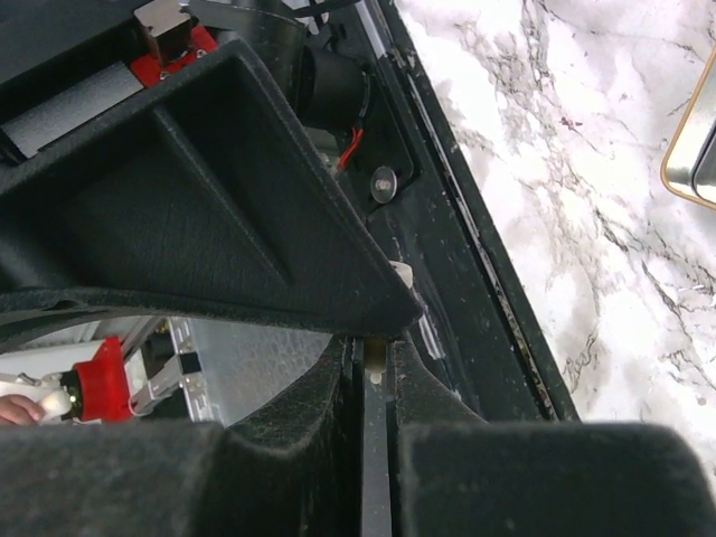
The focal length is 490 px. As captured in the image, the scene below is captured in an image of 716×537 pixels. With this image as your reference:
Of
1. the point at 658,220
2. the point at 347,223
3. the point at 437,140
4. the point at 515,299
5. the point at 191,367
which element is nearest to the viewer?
the point at 347,223

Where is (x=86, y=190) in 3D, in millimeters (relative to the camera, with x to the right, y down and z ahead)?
(-57, -16, 106)

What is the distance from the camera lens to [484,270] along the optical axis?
340mm

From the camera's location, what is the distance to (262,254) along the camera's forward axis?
0.118 m

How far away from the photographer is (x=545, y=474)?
0.030 m

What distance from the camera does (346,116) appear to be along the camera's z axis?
405mm

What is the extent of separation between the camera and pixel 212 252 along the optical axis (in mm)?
116

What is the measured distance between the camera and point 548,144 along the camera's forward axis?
0.966 ft

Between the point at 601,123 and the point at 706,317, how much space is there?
120 mm

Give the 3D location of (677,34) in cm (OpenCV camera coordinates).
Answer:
(16.4, -12.1, 23.6)

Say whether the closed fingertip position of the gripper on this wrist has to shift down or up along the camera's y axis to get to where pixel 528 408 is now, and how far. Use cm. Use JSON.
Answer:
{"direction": "down", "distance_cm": 7.4}

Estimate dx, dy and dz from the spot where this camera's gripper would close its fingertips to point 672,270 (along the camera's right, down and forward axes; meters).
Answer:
(0.161, -0.019, 0.096)

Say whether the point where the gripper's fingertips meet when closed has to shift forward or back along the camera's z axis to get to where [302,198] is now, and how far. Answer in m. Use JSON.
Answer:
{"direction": "back", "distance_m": 0.027}

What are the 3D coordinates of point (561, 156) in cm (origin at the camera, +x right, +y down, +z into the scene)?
(12.5, -6.9, 28.9)

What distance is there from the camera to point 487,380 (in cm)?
34.0

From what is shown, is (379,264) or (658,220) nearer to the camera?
(379,264)

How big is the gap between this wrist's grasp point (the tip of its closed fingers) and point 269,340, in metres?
0.439

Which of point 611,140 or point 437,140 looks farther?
point 437,140

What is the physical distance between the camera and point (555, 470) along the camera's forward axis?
30 millimetres

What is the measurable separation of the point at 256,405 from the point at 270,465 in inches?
23.14

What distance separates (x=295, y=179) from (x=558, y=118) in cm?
22.8

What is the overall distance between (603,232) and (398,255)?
0.556ft

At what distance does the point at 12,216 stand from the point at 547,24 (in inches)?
11.85

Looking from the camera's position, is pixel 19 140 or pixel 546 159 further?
pixel 546 159

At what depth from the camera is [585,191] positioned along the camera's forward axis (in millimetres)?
278

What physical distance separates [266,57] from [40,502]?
0.330m

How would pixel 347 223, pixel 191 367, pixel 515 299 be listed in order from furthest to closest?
1. pixel 191 367
2. pixel 515 299
3. pixel 347 223
